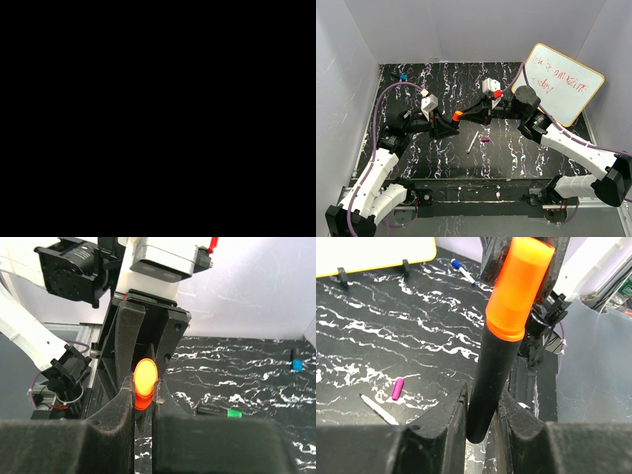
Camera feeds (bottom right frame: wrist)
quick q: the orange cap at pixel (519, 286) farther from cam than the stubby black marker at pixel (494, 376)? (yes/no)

no

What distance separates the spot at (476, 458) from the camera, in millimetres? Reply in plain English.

From the viewpoint of this photo, the spot at (476, 458) is 386 millimetres away.

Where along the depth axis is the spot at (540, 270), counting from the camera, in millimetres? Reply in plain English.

In this image, the depth of the spot at (540, 270) is roughly 75 millimetres.

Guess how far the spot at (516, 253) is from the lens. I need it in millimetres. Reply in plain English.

The spot at (516, 253) appears at a camera distance of 74 millimetres.

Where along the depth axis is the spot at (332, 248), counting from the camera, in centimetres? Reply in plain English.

The depth of the spot at (332, 248) is 48.2 centimetres.

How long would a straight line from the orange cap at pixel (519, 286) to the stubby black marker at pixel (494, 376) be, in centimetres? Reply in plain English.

The real-world distance between the orange cap at pixel (519, 286) and the stubby black marker at pixel (494, 376) is approximately 4.0 centimetres.

